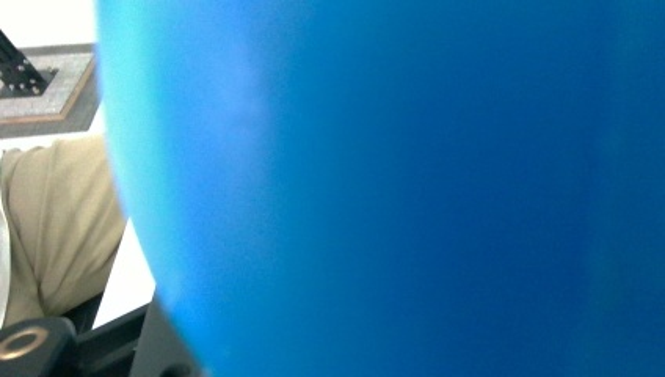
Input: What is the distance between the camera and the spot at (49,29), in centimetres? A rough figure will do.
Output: 144 cm
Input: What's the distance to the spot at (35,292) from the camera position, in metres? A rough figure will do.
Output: 0.31 m
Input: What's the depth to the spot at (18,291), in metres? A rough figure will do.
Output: 0.30 m
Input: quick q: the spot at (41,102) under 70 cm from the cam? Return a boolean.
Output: False
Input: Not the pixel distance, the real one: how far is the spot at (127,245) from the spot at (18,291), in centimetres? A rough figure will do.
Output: 20 cm
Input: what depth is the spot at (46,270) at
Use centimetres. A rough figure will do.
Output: 32 cm
